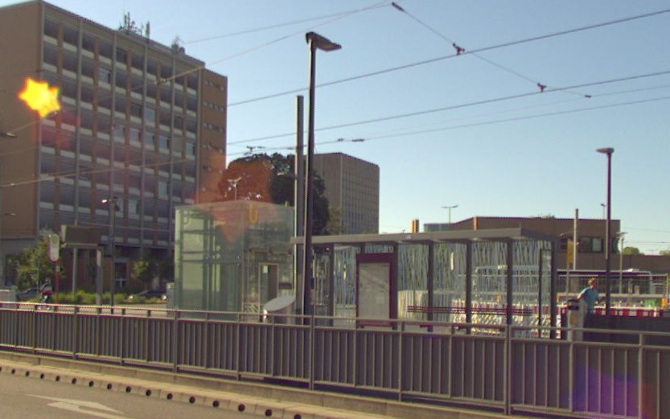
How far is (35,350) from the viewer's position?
48.4 feet

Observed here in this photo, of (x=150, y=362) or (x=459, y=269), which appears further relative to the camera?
(x=459, y=269)

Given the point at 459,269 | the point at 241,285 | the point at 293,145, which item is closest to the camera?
the point at 459,269

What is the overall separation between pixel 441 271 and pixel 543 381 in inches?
538

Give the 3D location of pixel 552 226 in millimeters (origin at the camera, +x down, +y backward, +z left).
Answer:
(1425, -69671, -18736)

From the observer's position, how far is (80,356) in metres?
13.9

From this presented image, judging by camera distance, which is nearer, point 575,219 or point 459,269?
point 459,269

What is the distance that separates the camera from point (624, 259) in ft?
230

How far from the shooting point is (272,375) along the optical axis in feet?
35.4

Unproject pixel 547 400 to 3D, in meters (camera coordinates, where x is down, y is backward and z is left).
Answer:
(1.92, -8.22, -2.19)

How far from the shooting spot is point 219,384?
37.8 feet

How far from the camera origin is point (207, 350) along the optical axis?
1169 cm

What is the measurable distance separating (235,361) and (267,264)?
1741 centimetres

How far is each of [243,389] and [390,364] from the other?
101 inches

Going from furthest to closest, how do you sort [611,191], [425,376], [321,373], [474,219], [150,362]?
[474,219] → [611,191] → [150,362] → [321,373] → [425,376]

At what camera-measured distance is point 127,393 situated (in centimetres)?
1190

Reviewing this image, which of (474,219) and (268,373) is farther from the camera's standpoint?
(474,219)

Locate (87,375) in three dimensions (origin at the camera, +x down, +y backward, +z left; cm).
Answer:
(273, -1343, 422)

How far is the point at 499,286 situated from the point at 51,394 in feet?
40.2

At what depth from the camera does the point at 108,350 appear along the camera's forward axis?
43.7ft

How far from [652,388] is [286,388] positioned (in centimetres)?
500

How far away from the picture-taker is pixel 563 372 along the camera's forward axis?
8190 millimetres

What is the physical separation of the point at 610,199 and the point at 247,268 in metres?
13.0
